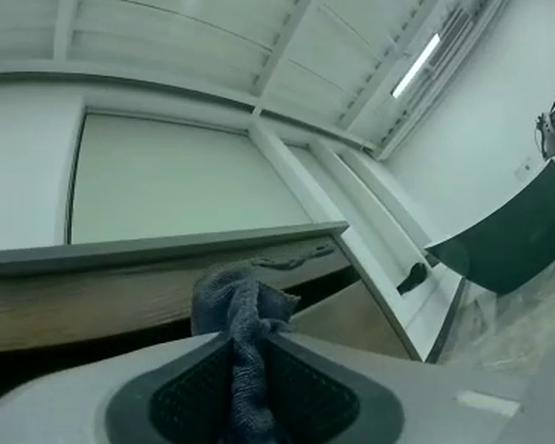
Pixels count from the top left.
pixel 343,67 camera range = 8 ft
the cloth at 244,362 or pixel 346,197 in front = the cloth at 244,362
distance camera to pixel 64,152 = 2 ft
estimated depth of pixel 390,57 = 8 ft
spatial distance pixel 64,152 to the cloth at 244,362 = 4 ft
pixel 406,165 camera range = 13 ft
